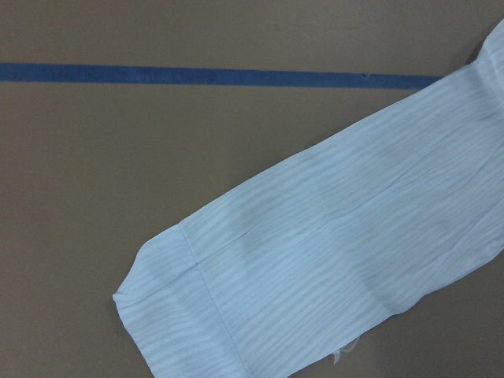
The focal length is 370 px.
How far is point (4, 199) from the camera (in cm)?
19.3
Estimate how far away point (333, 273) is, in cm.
23.3
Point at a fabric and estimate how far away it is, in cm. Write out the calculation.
Pixel: (333, 240)
Edge pixels: (300, 152), (399, 312)
Size in the image = √((399 - 300)² + (312 - 152)²) = 188 px
Actual size ≈ 12.7 cm
Depth = focal length × actual size / size in the image = 370 × 12.7 / 188 = 25.0 cm
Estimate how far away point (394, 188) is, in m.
0.244
